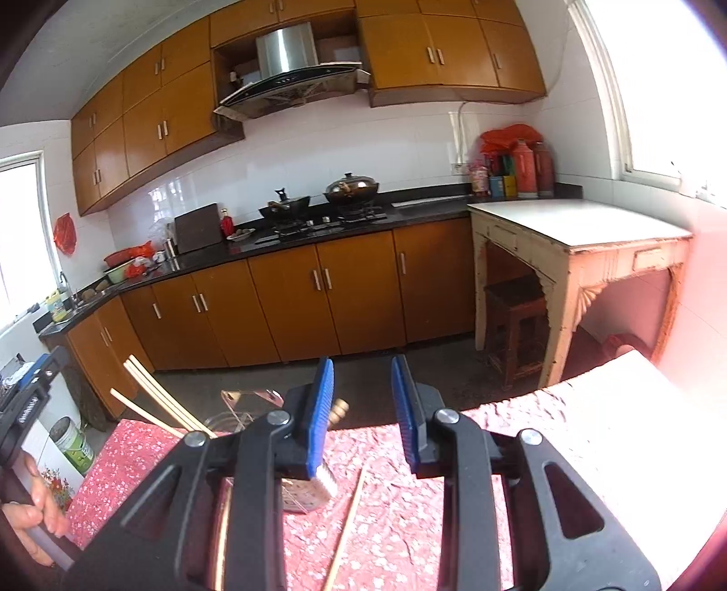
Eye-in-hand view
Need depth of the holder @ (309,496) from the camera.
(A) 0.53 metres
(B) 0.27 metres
(B) 0.27 metres
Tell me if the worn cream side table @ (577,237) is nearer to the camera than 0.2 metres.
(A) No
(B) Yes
(A) No
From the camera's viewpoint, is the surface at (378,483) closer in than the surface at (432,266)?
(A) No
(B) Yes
(B) Yes
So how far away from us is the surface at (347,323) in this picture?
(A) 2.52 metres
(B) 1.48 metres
(B) 1.48 metres
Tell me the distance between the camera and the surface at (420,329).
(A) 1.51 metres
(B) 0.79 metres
(A) 1.51 metres
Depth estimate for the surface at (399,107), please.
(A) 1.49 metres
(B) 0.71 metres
(A) 1.49 metres
